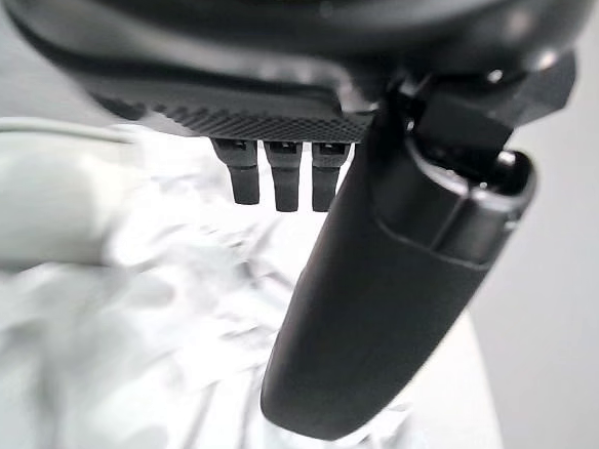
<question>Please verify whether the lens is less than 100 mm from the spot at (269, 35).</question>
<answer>yes</answer>
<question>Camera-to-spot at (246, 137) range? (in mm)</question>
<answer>83 mm</answer>
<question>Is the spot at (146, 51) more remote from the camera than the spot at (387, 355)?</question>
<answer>no</answer>
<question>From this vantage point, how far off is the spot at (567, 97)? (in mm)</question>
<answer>57 mm</answer>
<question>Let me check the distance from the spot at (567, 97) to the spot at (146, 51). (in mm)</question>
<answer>73 mm</answer>
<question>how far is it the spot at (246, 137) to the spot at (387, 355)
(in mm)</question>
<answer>66 mm</answer>
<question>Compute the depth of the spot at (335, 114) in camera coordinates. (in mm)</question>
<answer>64 mm</answer>
